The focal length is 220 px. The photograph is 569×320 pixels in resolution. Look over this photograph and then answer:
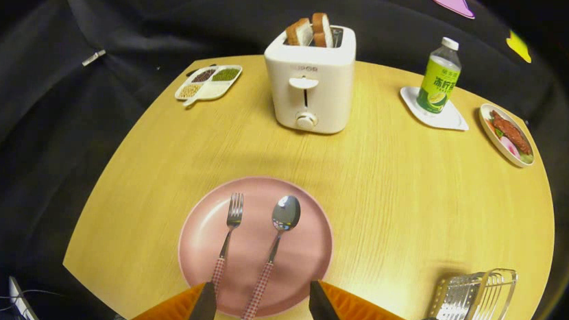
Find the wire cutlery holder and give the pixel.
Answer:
[475, 300]

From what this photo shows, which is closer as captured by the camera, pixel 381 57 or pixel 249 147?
pixel 249 147

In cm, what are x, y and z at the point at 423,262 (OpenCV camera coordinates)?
(19.7, 14.6, 23.5)

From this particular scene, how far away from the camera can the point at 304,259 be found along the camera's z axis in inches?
10.05

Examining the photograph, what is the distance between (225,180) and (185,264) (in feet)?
0.544

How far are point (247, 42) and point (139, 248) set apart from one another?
716 mm

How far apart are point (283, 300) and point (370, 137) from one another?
32.7 cm

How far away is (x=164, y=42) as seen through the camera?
2.114ft

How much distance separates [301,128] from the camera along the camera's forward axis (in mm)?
391

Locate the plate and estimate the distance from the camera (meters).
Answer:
[202,231], 0.292 meters

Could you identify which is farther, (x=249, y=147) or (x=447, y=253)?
(x=249, y=147)

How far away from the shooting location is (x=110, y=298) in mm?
226

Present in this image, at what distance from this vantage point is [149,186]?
0.372 m

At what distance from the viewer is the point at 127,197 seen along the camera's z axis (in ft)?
1.191

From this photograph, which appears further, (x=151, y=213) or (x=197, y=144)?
(x=197, y=144)

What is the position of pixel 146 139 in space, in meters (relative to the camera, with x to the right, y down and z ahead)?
(-0.323, -0.071, 0.464)

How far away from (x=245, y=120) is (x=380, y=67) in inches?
17.06

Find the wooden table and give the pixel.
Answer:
(380, 197)

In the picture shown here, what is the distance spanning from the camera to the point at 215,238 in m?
0.287

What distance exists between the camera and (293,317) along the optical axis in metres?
0.213
